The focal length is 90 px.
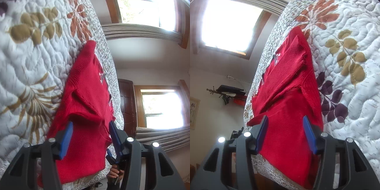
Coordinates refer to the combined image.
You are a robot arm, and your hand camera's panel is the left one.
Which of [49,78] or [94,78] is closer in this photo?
[49,78]

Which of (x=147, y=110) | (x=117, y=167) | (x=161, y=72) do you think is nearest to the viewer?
(x=117, y=167)

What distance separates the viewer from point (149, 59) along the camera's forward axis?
1825 millimetres

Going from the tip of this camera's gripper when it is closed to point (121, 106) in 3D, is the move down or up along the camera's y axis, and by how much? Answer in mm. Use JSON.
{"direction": "down", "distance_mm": 159}

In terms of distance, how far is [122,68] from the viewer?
7.568 feet

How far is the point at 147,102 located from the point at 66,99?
81.62 inches

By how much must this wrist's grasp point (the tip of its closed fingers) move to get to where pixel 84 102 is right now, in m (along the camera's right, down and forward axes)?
(-0.017, -0.024, 0.068)

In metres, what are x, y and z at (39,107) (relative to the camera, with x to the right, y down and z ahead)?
(-0.065, 0.013, 0.091)

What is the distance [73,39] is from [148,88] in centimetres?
210.5

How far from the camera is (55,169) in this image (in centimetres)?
4.1

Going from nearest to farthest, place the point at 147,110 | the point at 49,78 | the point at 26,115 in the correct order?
the point at 26,115 < the point at 49,78 < the point at 147,110

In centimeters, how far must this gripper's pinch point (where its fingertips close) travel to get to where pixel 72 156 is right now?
9.1

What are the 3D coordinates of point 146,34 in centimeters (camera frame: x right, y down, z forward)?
(103.8, -120.5, 125.4)

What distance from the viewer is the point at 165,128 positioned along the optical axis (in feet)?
3.773

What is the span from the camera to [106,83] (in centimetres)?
40.5

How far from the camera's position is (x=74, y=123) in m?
0.164

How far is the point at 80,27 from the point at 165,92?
236.0 centimetres

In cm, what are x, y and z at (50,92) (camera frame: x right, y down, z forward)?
(-5.8, -0.3, 10.8)

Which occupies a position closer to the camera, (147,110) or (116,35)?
(116,35)

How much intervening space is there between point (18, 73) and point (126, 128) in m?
1.574

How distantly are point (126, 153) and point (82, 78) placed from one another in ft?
0.501

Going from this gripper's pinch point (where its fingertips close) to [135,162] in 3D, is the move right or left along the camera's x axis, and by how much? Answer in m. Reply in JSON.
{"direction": "right", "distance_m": 0.036}

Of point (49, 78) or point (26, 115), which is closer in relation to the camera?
point (26, 115)

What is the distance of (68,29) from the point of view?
13.0 cm

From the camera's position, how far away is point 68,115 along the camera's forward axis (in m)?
0.138

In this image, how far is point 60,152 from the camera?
6.1cm
